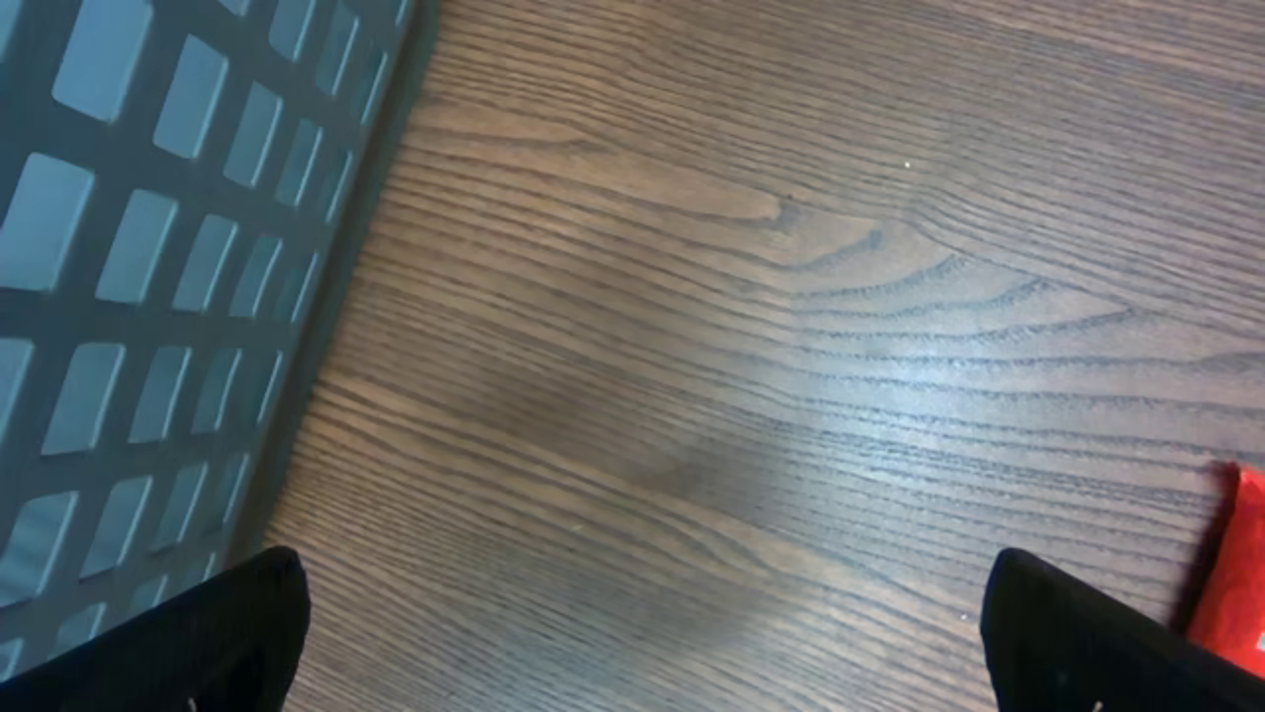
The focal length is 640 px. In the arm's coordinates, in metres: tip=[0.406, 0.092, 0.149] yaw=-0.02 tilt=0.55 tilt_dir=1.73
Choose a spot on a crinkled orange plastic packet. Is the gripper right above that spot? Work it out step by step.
Crinkled orange plastic packet: at (1228, 625)
Spot straight below the gripper: (675, 477)
Error right in the image ~ 0.182 m
Error up in the image ~ -0.042 m
Image right, in the arm's axes = (cos(yaw), sin(yaw)) = (cos(-0.02), sin(-0.02)) = (1.000, -0.020)
Image up, in the arm's axes = (-sin(yaw), cos(yaw)) = (0.020, 1.000)
Move = error right * image right + error up * image up = 0.182 * (1.000, -0.020) + (-0.042) * (0.020, 1.000) = (0.181, -0.046) m
Goal = tip + move = (0.406, 0.092) + (0.181, -0.046) = (0.587, 0.046) m
Distance to move = sqrt(0.181**2 + (-0.046)**2) = 0.187 m
Lined up (within 0.02 m)? 0.187 >= 0.02, so no
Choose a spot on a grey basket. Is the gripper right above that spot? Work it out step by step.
Grey basket: at (204, 111)
Spot straight below the gripper: (675, 477)
Error right in the image ~ -0.104 m
Error up in the image ~ 0.092 m
Image right, in the arm's axes = (cos(yaw), sin(yaw)) = (cos(-0.02), sin(-0.02)) = (1.000, -0.020)
Image up, in the arm's axes = (-sin(yaw), cos(yaw)) = (0.020, 1.000)
Move = error right * image right + error up * image up = -0.104 * (1.000, -0.020) + 0.092 * (0.020, 1.000) = (-0.102, 0.094) m
Goal = tip + move = (0.406, 0.092) + (-0.102, 0.094) = (0.304, 0.186) m
Distance to move = sqrt((-0.102)**2 + 0.094**2) = 0.139 m
Lined up (within 0.02 m)? 0.139 >= 0.02, so no
